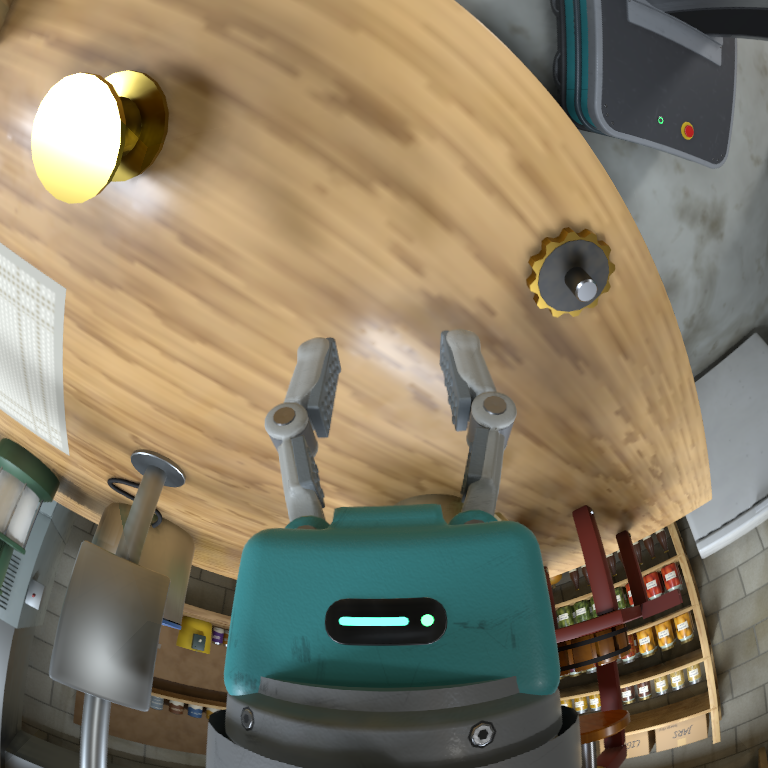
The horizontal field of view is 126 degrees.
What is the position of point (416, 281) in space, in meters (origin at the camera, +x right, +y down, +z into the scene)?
(0.015, -0.048, 0.158)

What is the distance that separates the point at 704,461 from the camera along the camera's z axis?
0.980 feet

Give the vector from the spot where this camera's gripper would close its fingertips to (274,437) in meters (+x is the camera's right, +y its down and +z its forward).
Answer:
(-0.032, 0.021, -0.027)

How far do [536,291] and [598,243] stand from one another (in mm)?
40

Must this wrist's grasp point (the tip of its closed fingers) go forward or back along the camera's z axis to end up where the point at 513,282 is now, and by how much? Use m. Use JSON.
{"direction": "forward", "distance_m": 0.037}

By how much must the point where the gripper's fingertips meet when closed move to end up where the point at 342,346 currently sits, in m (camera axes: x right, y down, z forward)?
(-0.024, -0.014, 0.065)

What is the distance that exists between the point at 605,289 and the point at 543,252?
0.042 m

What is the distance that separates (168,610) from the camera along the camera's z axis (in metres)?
0.312

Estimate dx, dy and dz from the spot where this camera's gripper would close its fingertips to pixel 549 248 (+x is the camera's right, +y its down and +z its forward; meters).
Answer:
(0.072, -0.055, 0.017)

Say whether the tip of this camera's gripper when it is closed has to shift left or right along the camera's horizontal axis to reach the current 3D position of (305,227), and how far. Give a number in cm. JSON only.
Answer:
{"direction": "left", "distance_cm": 3.6}

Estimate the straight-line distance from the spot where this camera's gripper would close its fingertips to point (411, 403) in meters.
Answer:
0.099

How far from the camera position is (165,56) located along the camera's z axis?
0.249 feet

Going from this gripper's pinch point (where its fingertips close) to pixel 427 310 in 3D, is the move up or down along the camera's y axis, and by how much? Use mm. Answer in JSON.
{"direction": "up", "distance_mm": 30}

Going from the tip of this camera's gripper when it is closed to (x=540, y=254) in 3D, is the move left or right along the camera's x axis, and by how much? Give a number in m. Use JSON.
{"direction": "right", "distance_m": 0.071}

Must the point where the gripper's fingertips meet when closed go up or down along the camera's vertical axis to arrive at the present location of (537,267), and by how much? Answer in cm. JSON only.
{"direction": "up", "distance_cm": 4.8}

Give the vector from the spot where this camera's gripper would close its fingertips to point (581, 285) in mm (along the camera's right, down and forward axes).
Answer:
(86, -38, 14)

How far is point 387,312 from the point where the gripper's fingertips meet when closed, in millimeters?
58

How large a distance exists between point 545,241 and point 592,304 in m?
0.046

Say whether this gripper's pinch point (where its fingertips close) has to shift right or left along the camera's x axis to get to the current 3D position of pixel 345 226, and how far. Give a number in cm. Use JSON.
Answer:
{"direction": "left", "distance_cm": 1.8}

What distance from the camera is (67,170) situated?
0.077 meters
